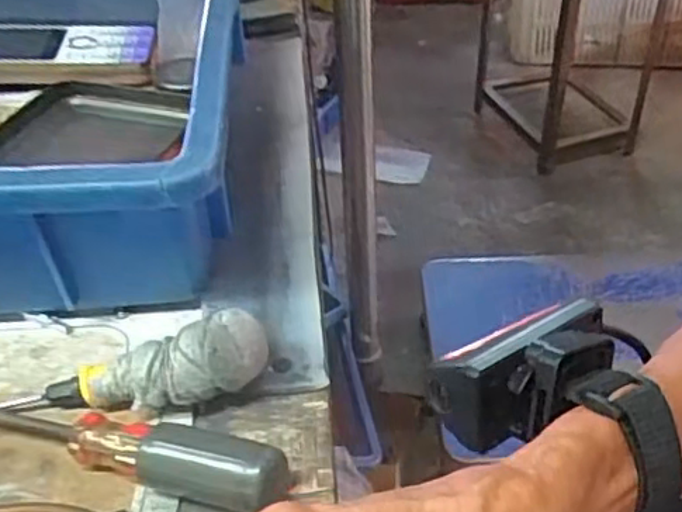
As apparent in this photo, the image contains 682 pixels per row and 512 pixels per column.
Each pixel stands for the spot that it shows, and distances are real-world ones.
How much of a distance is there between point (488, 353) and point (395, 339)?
98.7cm

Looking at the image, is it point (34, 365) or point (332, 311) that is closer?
point (34, 365)

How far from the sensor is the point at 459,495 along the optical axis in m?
0.18

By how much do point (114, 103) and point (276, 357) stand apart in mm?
228

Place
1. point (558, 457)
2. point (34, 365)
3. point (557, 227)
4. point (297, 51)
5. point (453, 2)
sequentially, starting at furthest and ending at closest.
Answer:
point (453, 2)
point (557, 227)
point (297, 51)
point (34, 365)
point (558, 457)

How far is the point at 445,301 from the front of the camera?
47.51 inches

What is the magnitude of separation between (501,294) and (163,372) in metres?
0.95

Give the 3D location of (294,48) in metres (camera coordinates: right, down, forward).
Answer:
(-0.028, -0.141, 0.569)

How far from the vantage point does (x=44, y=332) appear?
363 millimetres

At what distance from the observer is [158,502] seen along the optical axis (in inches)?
11.29

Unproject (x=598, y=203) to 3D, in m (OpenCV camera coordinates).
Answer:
(0.515, -0.106, 1.524)

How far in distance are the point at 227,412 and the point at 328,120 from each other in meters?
1.42

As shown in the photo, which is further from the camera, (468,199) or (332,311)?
(468,199)

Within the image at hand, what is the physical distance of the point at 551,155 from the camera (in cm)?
163.0

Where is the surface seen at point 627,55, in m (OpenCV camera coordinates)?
(0.720, -0.501, 1.931)

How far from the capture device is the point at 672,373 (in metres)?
0.25

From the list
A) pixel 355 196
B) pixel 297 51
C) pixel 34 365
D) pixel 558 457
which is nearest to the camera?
pixel 558 457

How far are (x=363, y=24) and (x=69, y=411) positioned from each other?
1.989 feet

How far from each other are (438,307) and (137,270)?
2.911 ft

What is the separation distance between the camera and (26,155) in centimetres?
48.2

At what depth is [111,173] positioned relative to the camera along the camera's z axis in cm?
31.3

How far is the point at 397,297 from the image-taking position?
131.6 centimetres

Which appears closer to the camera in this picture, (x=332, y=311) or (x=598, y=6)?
(x=332, y=311)
